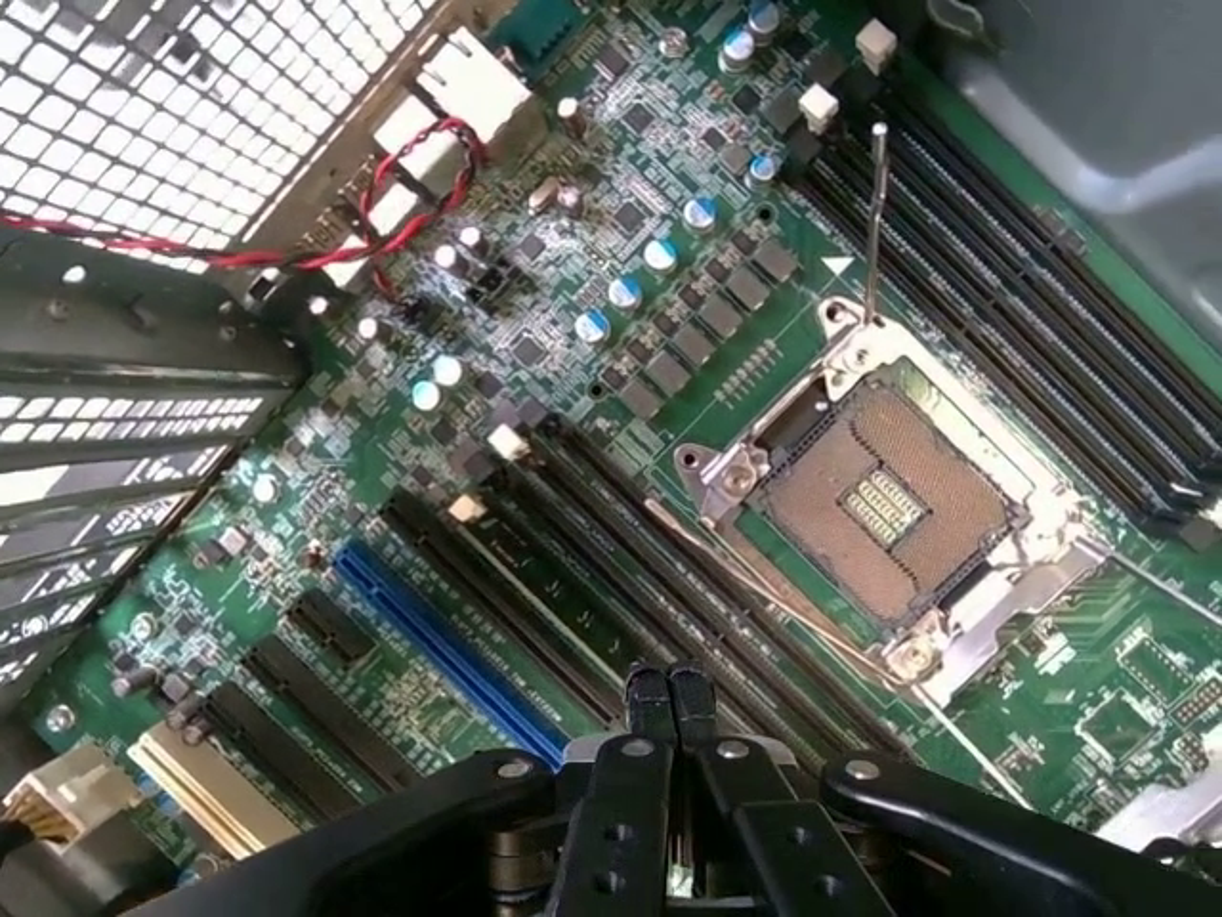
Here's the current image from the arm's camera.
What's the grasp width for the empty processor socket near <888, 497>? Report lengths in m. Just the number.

0.059

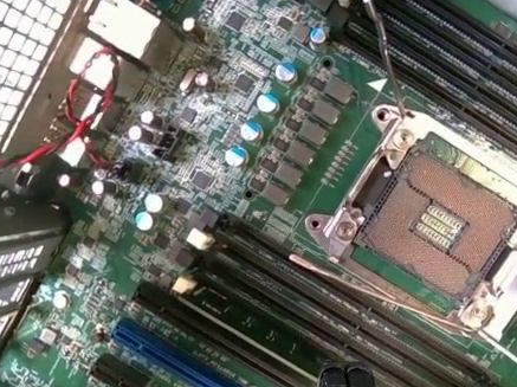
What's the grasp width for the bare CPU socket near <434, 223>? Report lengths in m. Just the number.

0.059

